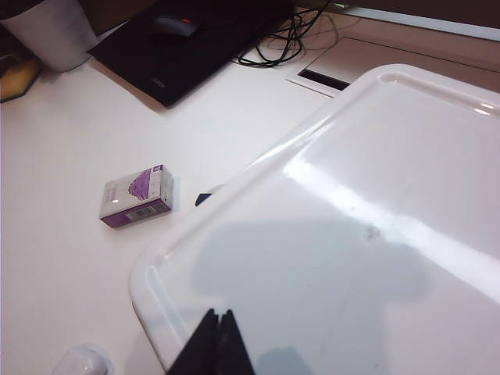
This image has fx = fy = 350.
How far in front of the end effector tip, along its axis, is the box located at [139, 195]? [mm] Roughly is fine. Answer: 259
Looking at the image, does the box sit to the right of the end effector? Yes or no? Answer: No
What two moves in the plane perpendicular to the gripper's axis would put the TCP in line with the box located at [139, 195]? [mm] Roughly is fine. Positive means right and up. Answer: -121, -129
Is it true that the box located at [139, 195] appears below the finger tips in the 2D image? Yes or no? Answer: No
